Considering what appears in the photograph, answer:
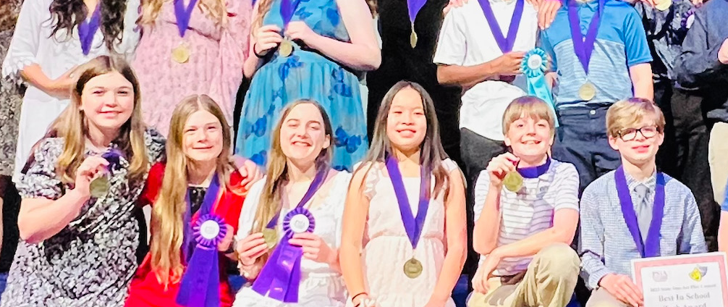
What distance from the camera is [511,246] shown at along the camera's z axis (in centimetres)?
358

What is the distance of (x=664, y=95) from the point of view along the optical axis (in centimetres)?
419

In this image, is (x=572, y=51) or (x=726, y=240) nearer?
(x=726, y=240)

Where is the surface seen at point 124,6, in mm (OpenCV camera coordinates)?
(-866, -539, 4339)

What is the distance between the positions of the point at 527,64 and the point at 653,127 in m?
0.57

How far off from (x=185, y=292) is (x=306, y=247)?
1.45 ft

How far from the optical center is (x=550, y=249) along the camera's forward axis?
3.49 m

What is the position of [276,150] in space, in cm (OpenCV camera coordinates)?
(-28, -1, 379)

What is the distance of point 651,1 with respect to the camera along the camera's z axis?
4144mm

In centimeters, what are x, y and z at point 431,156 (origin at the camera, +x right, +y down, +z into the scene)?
(22, 1, 368)

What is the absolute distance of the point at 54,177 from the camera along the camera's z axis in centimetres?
381

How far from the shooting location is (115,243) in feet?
12.9

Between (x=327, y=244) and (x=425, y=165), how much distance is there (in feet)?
1.31

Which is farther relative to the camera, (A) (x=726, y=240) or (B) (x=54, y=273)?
(B) (x=54, y=273)

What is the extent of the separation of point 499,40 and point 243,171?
1015 mm

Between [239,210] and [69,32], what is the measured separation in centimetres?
97

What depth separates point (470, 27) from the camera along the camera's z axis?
4167 mm

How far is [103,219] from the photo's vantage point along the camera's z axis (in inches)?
154

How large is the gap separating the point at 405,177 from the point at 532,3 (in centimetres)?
92

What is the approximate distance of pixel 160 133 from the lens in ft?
13.4
